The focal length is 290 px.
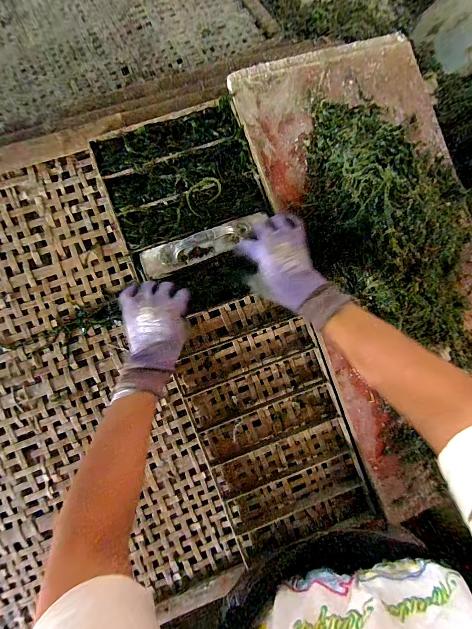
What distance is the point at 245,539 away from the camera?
475 mm

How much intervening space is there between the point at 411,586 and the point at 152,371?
31.9cm

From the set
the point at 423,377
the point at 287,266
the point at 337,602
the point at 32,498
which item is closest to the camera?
the point at 337,602

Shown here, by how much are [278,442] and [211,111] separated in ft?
1.789

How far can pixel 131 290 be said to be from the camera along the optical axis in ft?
1.272

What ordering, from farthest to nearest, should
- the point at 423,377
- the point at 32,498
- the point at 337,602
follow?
the point at 32,498
the point at 423,377
the point at 337,602

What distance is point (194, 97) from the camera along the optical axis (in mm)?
489

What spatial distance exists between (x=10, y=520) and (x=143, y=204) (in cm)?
52.7

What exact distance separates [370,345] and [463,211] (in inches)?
14.17

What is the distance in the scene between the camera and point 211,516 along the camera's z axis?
0.474 metres

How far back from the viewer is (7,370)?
44.1 cm

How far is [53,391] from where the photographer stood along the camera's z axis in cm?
44.3

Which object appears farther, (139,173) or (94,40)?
(94,40)

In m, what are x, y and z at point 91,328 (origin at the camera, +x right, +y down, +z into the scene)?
(-0.228, 0.023, 0.457)

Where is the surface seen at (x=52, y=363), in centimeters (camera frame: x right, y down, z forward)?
(-28.4, 7.7, 44.5)

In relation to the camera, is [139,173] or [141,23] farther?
[141,23]

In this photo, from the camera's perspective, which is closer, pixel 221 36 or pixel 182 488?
pixel 182 488

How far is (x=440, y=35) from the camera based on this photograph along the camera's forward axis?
787mm

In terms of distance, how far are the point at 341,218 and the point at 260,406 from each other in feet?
1.049

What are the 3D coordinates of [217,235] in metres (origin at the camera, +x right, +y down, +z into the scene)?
(-0.028, -0.114, 0.432)

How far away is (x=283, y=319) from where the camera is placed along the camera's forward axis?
48.7 cm

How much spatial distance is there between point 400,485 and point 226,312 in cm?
40.3

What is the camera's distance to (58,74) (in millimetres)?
599
